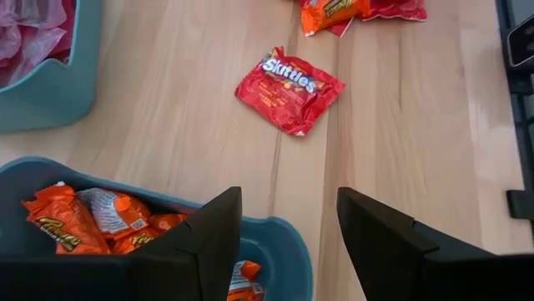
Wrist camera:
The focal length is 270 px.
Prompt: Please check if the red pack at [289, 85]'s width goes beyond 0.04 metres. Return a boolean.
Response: True

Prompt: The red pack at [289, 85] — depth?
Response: 0.261 metres.

